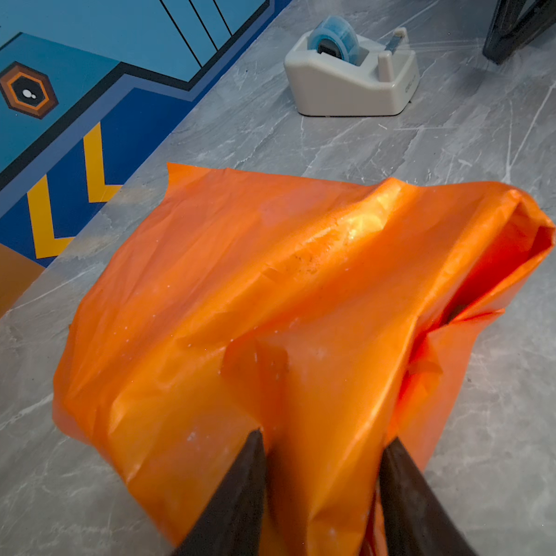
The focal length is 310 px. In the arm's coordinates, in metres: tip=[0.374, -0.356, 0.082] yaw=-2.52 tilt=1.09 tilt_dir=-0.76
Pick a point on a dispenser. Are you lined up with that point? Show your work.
Dispenser: at (351, 77)
Going straight down, the gripper lands at: (320, 453)
Gap right in the image ≈ 0.017 m
Gap up in the image ≈ 0.269 m
Image right, in the arm's axes = (cos(yaw), sin(yaw)) = (cos(-2.52), sin(-2.52)) = (-0.813, -0.582)
Image up, in the arm's axes = (-sin(yaw), cos(yaw)) = (0.582, -0.813)
Move = gap right * image right + gap up * image up = 0.017 * (-0.813, -0.582) + 0.269 * (0.582, -0.813) = (0.143, -0.229) m
Goal = tip + move = (0.374, -0.356) + (0.143, -0.229) = (0.517, -0.585) m
Distance to move = sqrt(0.143^2 + (-0.229)^2) = 0.270 m
Lined up (within 0.02 m)? 0.270 >= 0.02, so no
